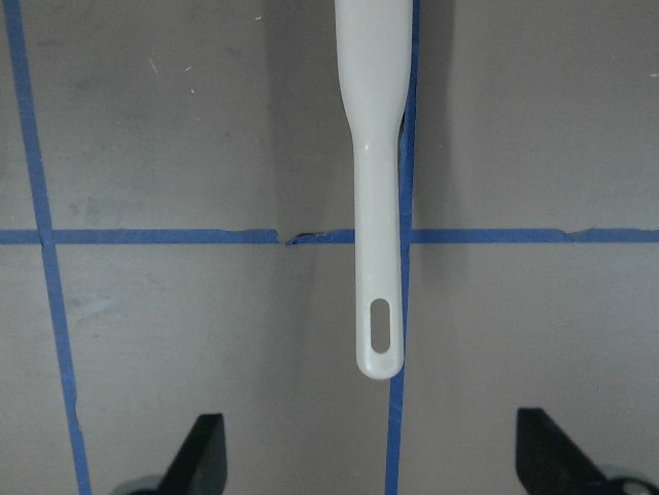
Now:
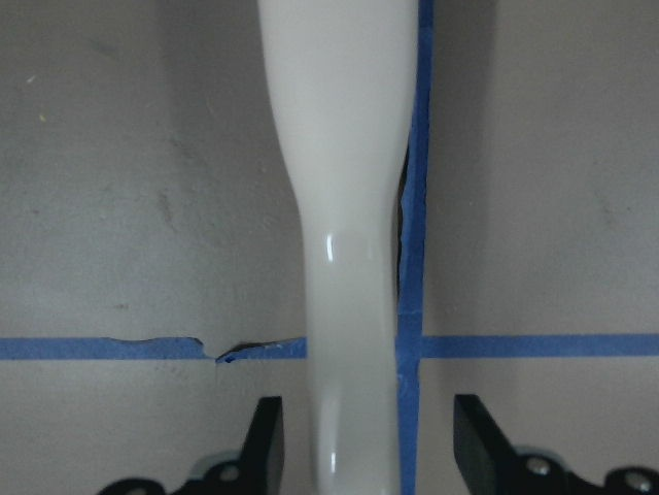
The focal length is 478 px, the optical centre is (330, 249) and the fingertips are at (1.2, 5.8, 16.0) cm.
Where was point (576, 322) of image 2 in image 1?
[502, 220]
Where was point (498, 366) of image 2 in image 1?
[456, 249]
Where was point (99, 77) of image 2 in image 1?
[227, 69]
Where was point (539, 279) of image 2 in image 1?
[480, 194]
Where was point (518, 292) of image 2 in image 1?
[468, 201]
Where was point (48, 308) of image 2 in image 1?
[185, 210]
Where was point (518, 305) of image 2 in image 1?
[468, 210]
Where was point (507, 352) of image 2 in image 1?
[461, 239]
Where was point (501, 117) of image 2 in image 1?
[457, 95]
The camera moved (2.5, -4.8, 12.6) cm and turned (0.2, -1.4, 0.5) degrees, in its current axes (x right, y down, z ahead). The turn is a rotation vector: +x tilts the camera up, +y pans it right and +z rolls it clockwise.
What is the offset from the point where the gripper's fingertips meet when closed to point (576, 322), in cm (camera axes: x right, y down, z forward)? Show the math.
In image 1: (502, 220)
Lens distortion: small
With the camera's turn undone = (502, 220) rotated by (-0.2, 1.4, -0.5) degrees = (515, 220)
Parallax in y = 220 - 322 = -102 px
Pixels from centre = 220 - 249 = -29 px
Depth = (focal length · move down - pixels from centre · move ahead) / parallax = (478 · (-4.8) - (-29) · 12.6) / (-102) = (-2294.4 - (-365.4)) / (-102) = -1929 / (-102) = 18.9 cm
Right of the camera = (x - centre x) · depth / focal length = (576 - 330) · 18.9 / 478 = 9.7 cm
Down from the camera = (y - centre y) · depth / focal length = (322 - 249) · 18.9 / 478 = 2.9 cm
From the fingertips = (right, down, depth) - fingertips = (9.7, 2.9, 18.9) - (1.2, 5.8, 16.0) = (8.5, -2.9, 2.9) cm
Between the fingers? no
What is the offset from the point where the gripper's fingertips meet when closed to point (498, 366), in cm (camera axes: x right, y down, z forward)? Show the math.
In image 1: (456, 249)
Lens distortion: small
With the camera's turn undone = (456, 249) rotated by (-0.2, 1.4, -0.5) degrees = (469, 250)
Parallax in y = 250 - 366 = -116 px
Pixels from centre = 250 - 249 = 1 px
Depth = (focal length · move down - pixels from centre · move ahead) / parallax = (478 · (-4.8) - 1 · 12.6) / (-116) = (-2294.4 - 12.6) / (-116) = -2307 / (-116) = 19.9 cm
Right of the camera = (x - centre x) · depth / focal length = (498 - 330) · 19.9 / 478 = 7.0 cm
Down from the camera = (y - centre y) · depth / focal length = (366 - 249) · 19.9 / 478 = 4.9 cm
From the fingertips = (right, down, depth) - fingertips = (7.0, 4.9, 19.9) - (1.2, 5.8, 16.0) = (5.8, -0.9, 3.9) cm
Between the fingers? no
